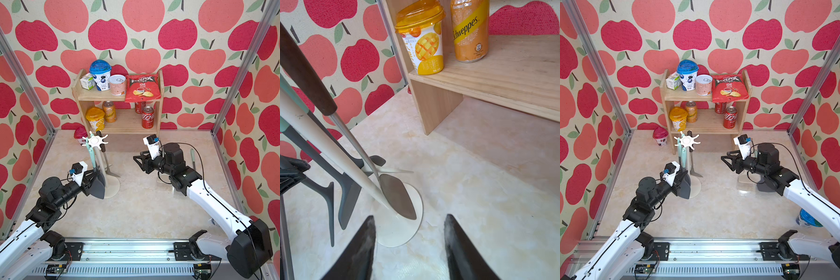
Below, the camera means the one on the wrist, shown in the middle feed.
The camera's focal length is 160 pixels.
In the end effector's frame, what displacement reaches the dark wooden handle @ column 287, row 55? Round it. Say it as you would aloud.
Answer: eleven centimetres to the left, eight centimetres up, nine centimetres forward
